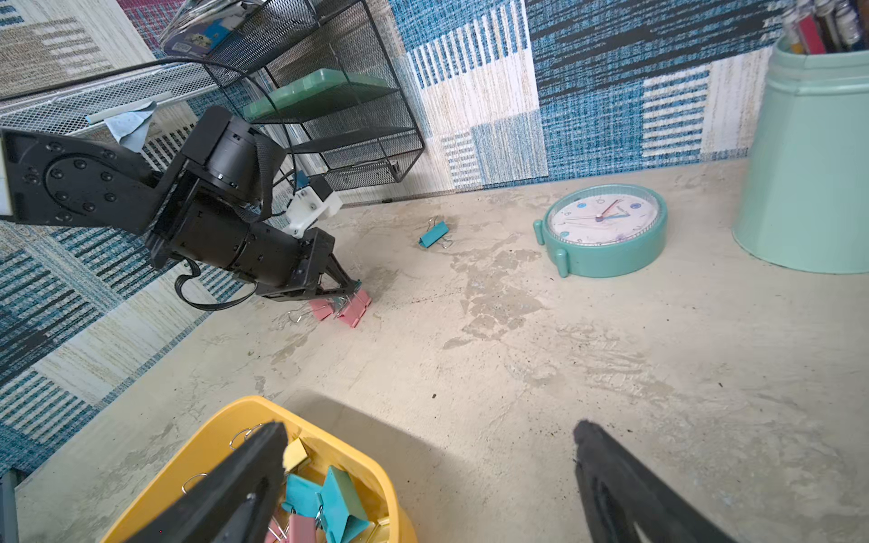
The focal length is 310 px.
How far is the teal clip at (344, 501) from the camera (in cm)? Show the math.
Physical span ≈ 2.8 cm
Edges: (323, 511), (358, 496)
Span in pixels = sqrt((358 - 323)^2 + (511 - 496)^2) = 38 px
Distance = focal length * physical span / span in pixels = 310 * 2.8 / 38 = 22.8 cm
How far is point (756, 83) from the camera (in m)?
0.379
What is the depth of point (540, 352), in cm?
29.6
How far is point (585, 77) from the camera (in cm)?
45.8
